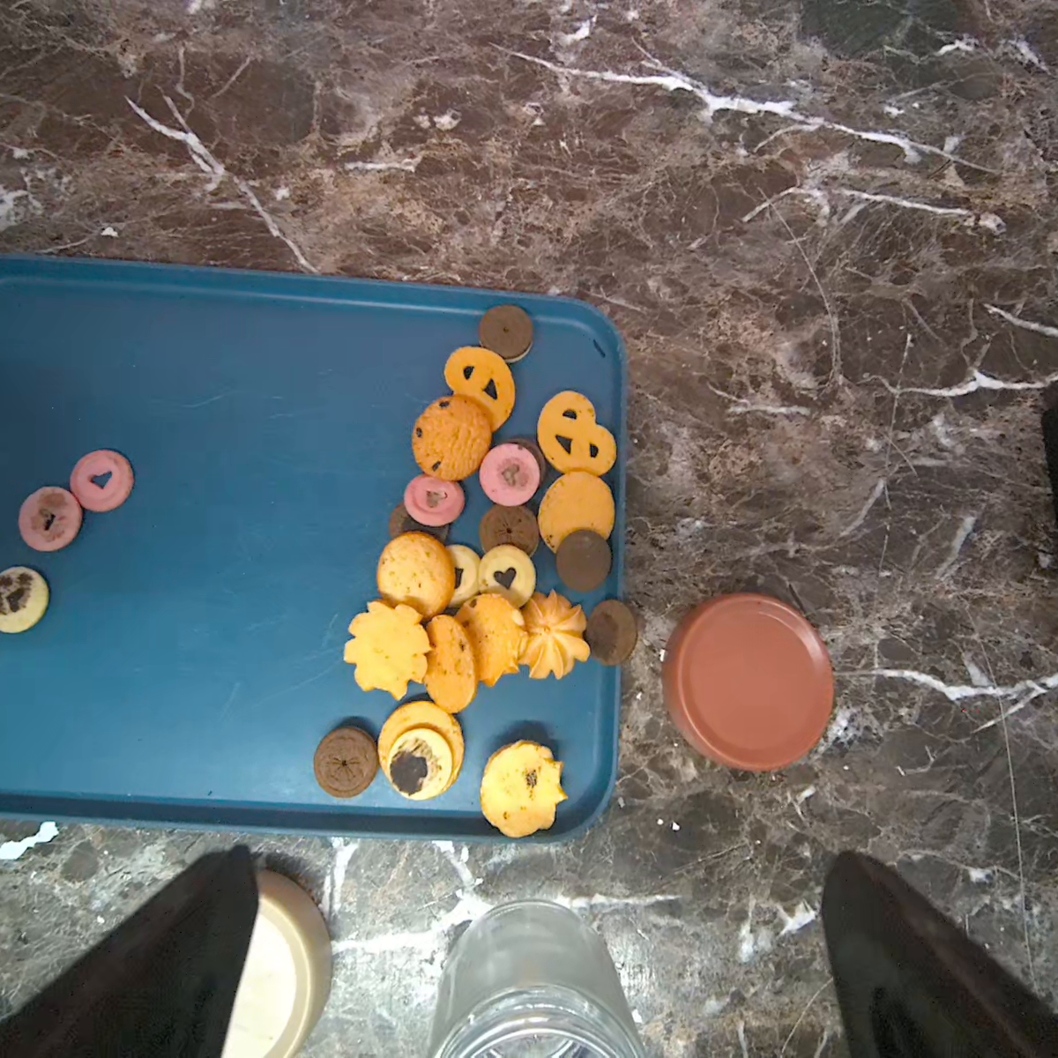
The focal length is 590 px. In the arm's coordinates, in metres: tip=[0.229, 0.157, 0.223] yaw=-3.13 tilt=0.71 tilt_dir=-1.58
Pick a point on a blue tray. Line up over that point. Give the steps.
Blue tray: pixel (212, 385)
Spot straight below the gripper: (533, 762)
Offset right in the image ≈ -0.178 m
Offset up in the image ≈ 0.183 m
Image right, in the arm's axes = (cos(yaw), sin(yaw)) = (cos(-3.13), sin(-3.13)) = (-1.000, -0.012)
Image up, in the arm's axes = (-sin(yaw), cos(yaw)) = (0.012, -1.000)
Move = offset right × image right + offset up × image up = -0.178 × (-1.000, -0.012) + 0.183 × (0.012, -1.000) = (0.180, -0.181) m
Target = tip + move = (0.229, 0.157) + (0.180, -0.181) = (0.409, -0.024) m
Length of the move = √(0.180² + (-0.181)²) = 0.255 m
Lined up before moving (within 0.02 m)? 0.255 ≥ 0.02, so no
